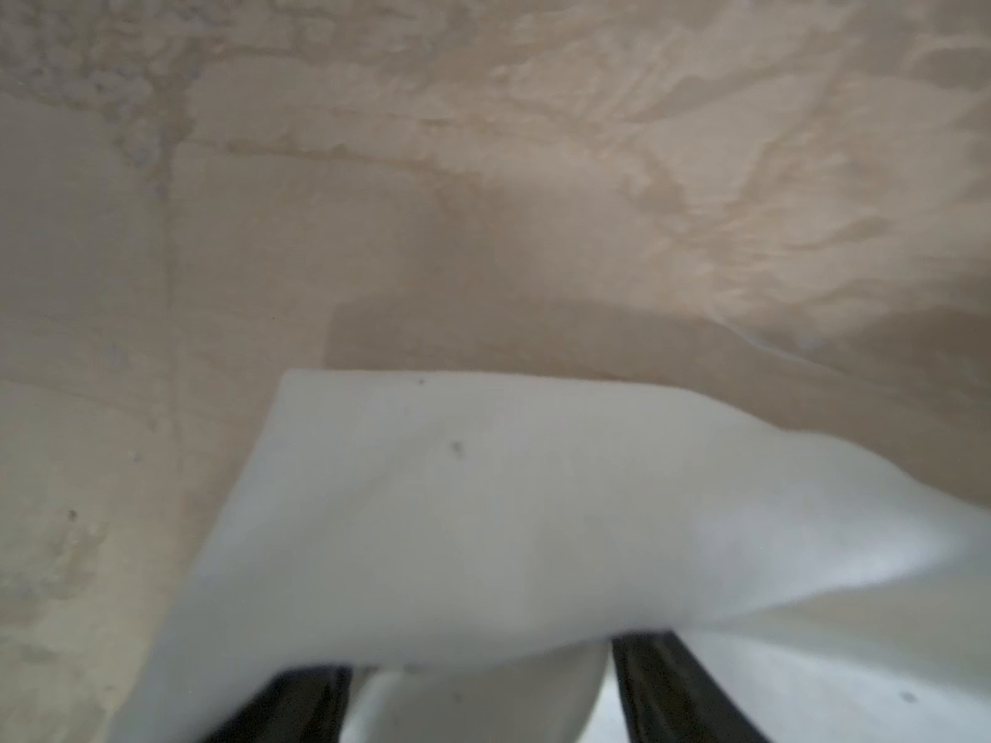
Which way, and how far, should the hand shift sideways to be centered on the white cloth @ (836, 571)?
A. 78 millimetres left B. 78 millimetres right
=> B
